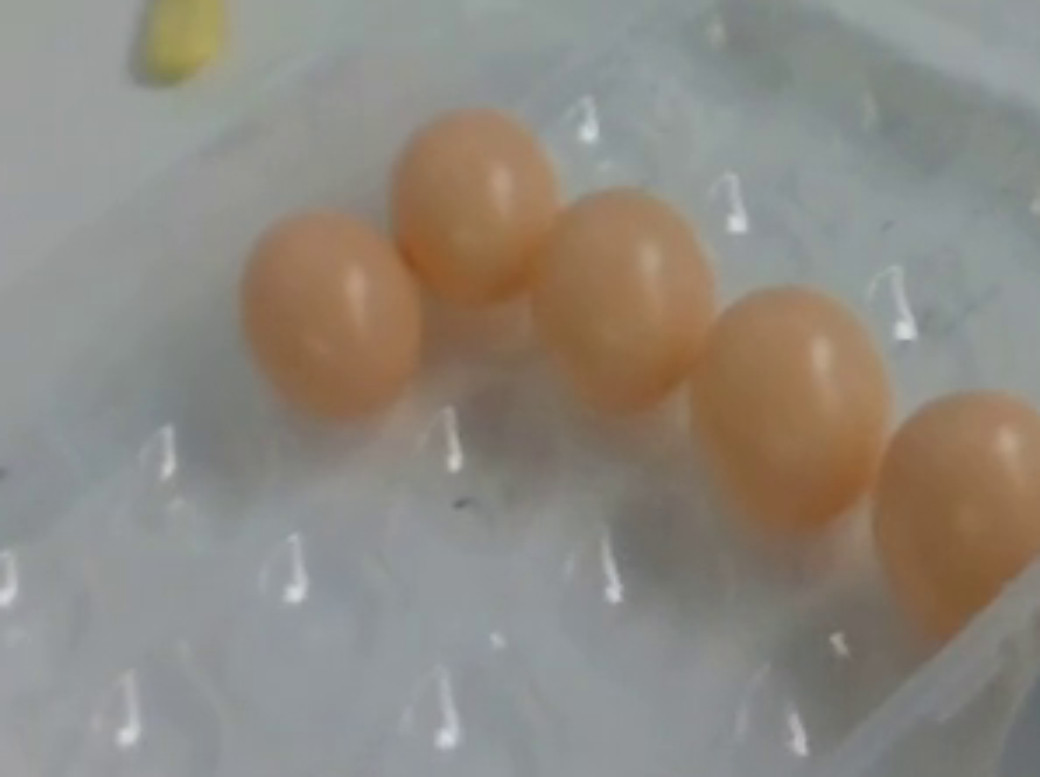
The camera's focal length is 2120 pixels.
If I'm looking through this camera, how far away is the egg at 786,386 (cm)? 44.0 centimetres
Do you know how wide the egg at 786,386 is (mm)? 41 millimetres
